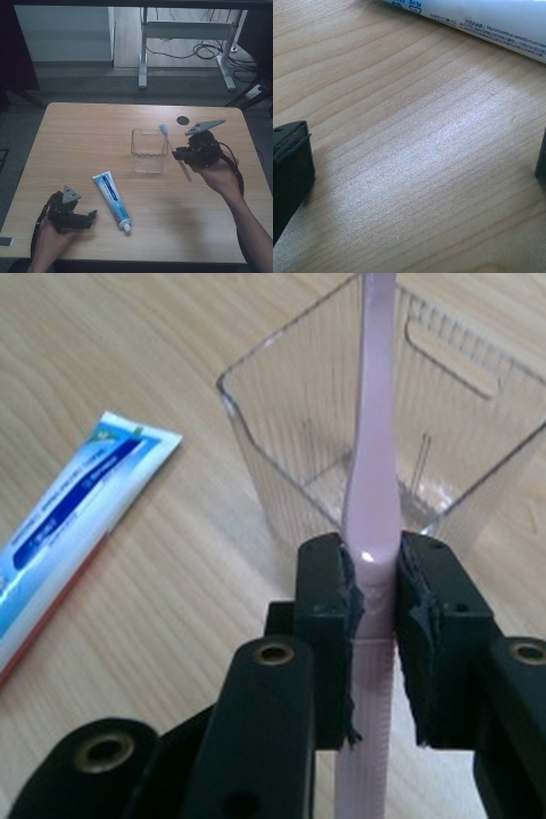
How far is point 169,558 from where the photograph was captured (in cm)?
29.4

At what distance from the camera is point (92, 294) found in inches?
16.47

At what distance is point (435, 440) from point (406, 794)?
17.2cm

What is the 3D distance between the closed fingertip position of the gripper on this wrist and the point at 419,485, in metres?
0.188

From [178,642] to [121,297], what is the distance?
301 millimetres

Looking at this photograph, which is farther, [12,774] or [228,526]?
[228,526]

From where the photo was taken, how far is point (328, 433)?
11.12 inches

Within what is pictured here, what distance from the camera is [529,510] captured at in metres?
0.278

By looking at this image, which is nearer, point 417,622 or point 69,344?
point 417,622

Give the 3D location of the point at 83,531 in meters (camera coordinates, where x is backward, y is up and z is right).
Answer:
(-0.283, 0.008, -0.103)

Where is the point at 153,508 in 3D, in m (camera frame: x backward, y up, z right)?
(-0.312, 0.023, -0.072)

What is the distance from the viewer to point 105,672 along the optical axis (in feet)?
0.873

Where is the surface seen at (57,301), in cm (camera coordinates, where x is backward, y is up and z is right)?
(-41.8, 19.8, -17.3)

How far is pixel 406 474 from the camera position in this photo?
285mm

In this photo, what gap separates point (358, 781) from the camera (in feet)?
0.342

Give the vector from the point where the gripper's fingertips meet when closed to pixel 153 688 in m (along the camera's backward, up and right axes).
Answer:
(-0.148, -0.064, -0.081)

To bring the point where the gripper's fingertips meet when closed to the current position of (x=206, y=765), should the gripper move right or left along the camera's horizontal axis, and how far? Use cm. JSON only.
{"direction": "left", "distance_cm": 2.8}

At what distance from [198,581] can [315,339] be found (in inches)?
5.59

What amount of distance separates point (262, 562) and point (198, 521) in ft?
0.160

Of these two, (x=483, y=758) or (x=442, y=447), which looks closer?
(x=483, y=758)

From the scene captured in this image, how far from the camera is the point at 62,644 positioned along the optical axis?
0.909 ft

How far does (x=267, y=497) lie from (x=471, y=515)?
0.102 m

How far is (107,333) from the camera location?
394 millimetres

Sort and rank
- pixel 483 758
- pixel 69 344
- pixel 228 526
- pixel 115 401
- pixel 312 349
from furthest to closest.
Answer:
pixel 69 344, pixel 115 401, pixel 228 526, pixel 312 349, pixel 483 758

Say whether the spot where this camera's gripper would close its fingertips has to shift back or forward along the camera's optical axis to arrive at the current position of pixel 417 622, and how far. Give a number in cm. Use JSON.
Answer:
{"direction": "back", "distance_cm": 2.9}

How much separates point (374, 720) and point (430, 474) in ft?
0.643

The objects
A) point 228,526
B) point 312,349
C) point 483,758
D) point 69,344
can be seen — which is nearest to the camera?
point 483,758
